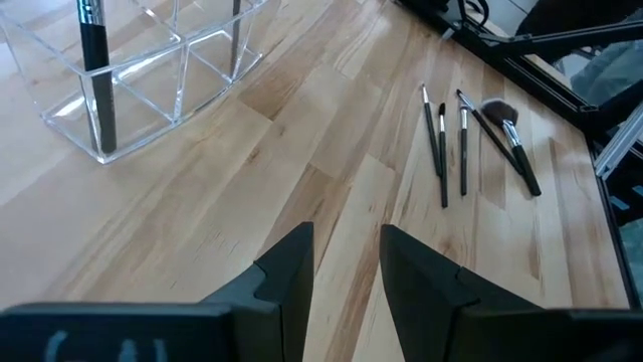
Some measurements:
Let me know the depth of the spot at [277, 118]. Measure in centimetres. 29.1 cm
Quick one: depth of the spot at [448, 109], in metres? 0.421 m
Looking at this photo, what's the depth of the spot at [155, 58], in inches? 10.5 in
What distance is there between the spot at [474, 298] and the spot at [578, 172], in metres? 0.554 m
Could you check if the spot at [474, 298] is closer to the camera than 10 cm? yes
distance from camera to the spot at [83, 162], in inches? 8.1 in
